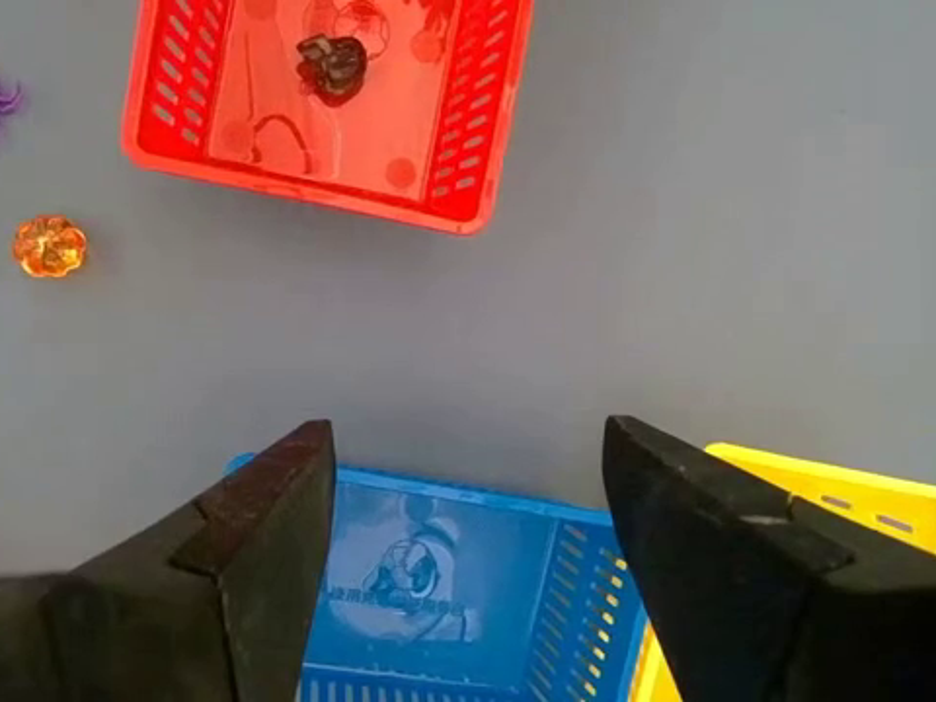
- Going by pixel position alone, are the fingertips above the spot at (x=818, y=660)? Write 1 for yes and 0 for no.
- 1.
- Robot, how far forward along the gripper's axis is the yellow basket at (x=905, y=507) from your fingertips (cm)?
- To be level with the yellow basket at (x=905, y=507), the gripper must still advance 11.7 cm.
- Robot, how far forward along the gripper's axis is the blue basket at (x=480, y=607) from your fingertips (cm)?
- To be level with the blue basket at (x=480, y=607), the gripper must still advance 11.8 cm.
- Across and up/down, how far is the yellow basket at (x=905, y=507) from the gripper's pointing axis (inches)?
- To line the gripper up with the yellow basket at (x=905, y=507) in its own frame, it should move 7.5 in right and 3.6 in down.
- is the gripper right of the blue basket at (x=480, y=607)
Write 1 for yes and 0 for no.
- 0
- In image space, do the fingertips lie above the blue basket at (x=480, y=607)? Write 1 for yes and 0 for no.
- 1.
